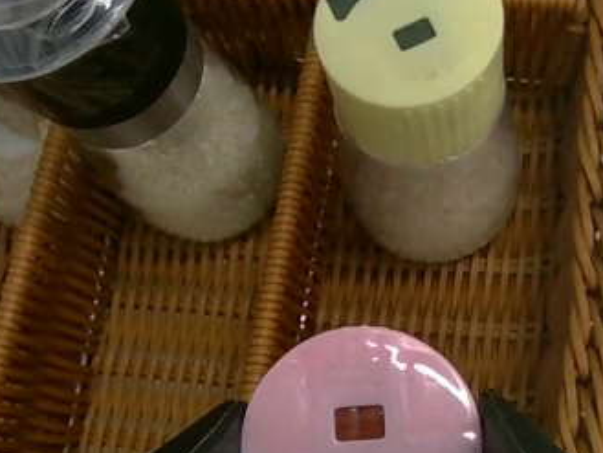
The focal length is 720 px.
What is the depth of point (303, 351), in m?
0.137
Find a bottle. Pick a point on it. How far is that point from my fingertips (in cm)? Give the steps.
Where the fingertips would meet: at (363, 415), depth ≈ 14.9 cm
Bottle: at (411, 13), depth ≈ 17.4 cm
Ahead = object depth - fingertip depth = 17.4 - 14.9 = 2.5 cm
Right of the fingertips ≈ 1.1 cm
Down from the fingertips ≈ -9.4 cm
Total distance = sqrt(ahead^2 + right^2 + down^2) = sqrt(2.5^2 + 1.1^2 + (-9.4)^2) = 9.8 cm
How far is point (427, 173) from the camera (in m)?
0.202
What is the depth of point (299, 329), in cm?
25.3
